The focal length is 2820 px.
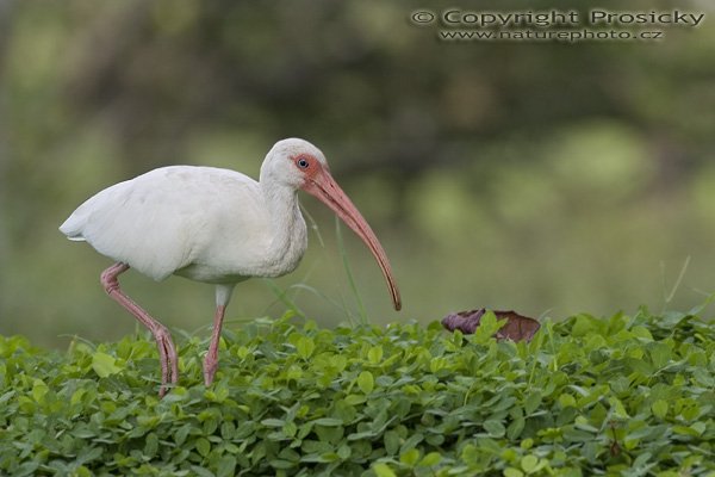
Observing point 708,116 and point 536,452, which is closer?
point 536,452

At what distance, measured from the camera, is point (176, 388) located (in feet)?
31.6

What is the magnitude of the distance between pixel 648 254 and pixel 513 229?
2.96 m

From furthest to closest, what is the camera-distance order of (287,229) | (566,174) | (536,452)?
(566,174)
(287,229)
(536,452)

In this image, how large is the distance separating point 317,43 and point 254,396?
19.8 meters

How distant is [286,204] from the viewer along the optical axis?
10531 mm

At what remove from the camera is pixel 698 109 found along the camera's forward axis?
2898 centimetres

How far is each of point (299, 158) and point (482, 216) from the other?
17.3 m

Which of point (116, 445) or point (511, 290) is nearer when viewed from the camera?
point (116, 445)

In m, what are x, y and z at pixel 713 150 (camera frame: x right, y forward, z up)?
(3.64, 28.86, 0.90)

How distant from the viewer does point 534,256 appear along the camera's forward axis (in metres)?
24.7

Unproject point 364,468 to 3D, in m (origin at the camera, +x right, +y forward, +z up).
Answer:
(0.02, 8.76, -0.71)

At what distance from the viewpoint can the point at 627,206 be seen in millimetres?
26281

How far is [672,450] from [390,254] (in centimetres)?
1669

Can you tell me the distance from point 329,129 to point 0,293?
7.15 meters

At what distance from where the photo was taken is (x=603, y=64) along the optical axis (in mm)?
29359

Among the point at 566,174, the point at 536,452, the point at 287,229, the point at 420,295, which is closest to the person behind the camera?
the point at 536,452

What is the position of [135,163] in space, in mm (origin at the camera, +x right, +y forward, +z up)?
(-2146, 27266, 719)

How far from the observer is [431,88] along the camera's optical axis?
29.3 m

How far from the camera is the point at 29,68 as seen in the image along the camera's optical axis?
2831cm

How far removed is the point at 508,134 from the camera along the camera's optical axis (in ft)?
96.0

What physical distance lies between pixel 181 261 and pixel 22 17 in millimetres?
19200
